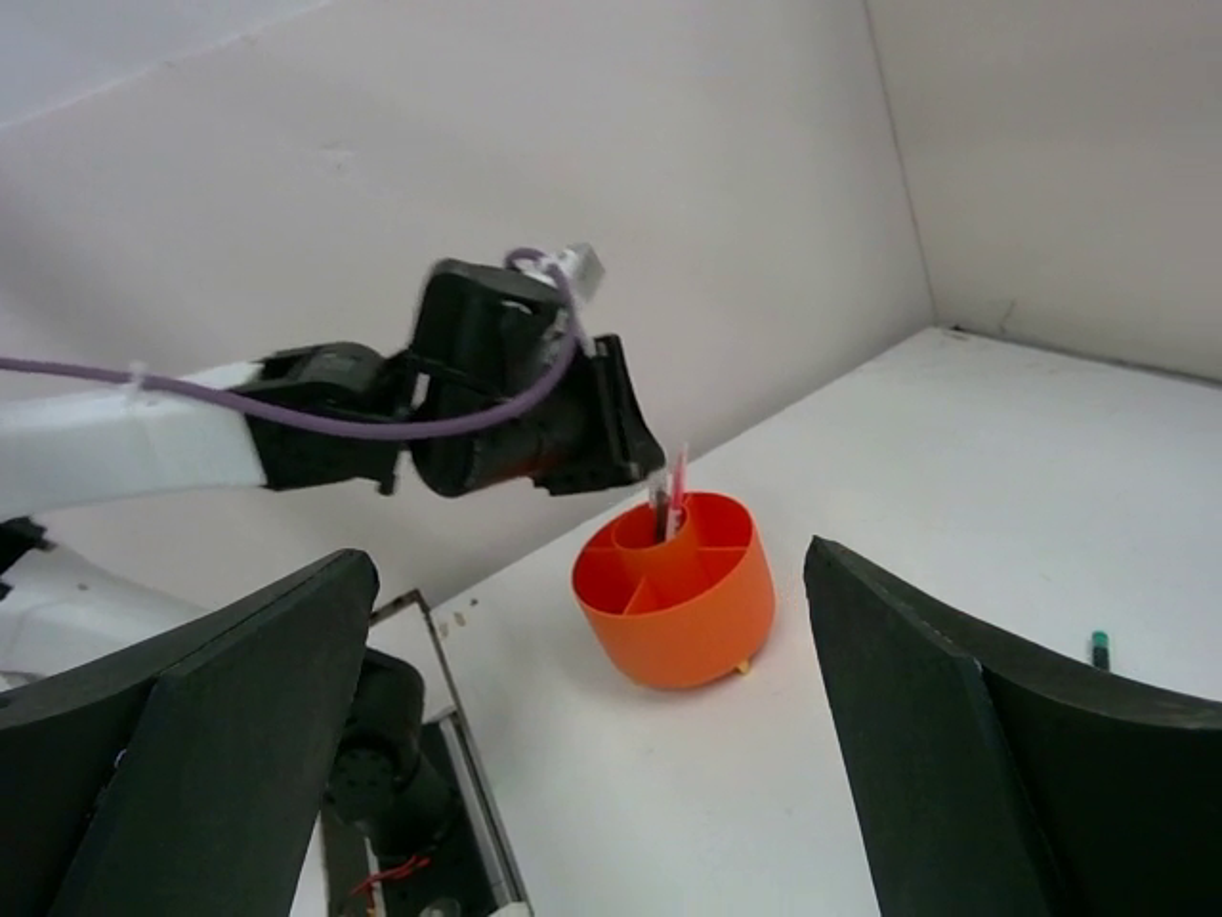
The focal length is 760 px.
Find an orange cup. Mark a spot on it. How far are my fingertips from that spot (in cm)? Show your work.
Where the fingertips would meet: pixel (588, 561), depth ≈ 14.9 cm
Orange cup: pixel (680, 610), depth ≈ 51.6 cm
Forward = object depth − fingertip depth = 51.6 − 14.9 = 36.7 cm
Right of the fingertips ≈ 5.0 cm
Down from the fingertips ≈ 8.1 cm
Total distance = √(forward² + right² + down²) = √(36.7² + 5.0² + 8.1²) = 37.9 cm
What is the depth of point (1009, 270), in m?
0.82
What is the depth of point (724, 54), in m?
0.78
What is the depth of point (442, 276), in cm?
37.1
